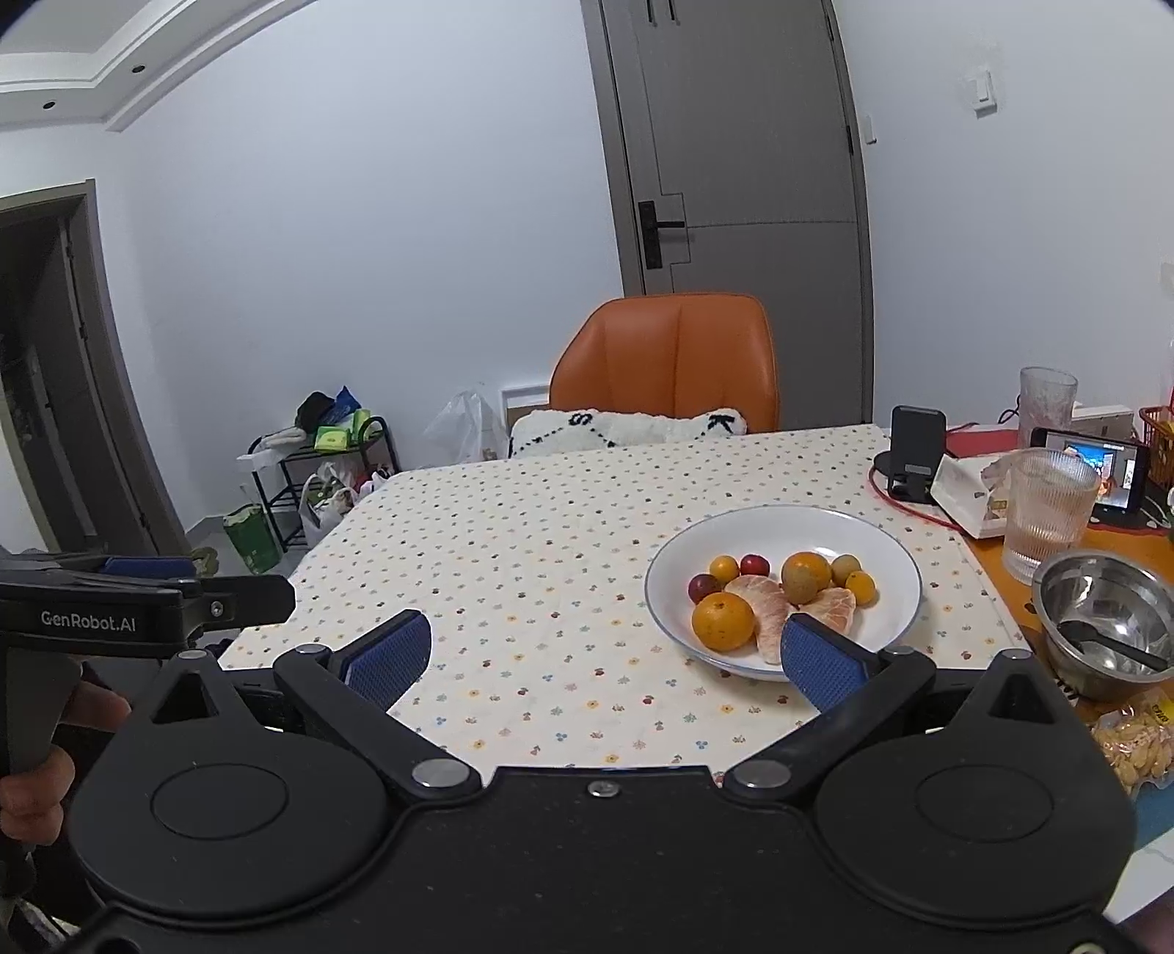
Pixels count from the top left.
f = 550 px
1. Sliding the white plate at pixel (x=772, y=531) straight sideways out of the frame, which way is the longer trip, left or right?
left
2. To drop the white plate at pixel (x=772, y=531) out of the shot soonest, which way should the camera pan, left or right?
left
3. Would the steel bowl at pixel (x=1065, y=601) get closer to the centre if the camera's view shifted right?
yes
